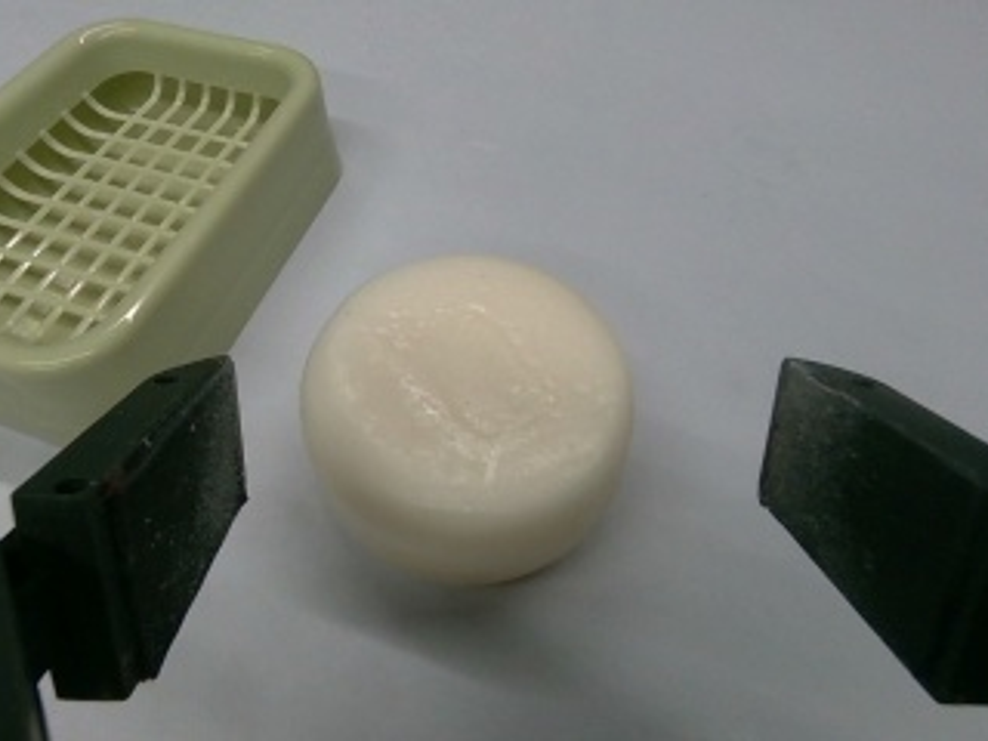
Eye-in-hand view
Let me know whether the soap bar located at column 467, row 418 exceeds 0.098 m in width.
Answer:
nope
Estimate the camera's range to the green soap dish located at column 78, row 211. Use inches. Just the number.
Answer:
7.1
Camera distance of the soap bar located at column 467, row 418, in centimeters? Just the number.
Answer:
12.0
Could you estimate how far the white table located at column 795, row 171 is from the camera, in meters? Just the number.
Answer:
0.211
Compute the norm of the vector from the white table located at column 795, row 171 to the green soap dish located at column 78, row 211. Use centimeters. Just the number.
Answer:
21.2
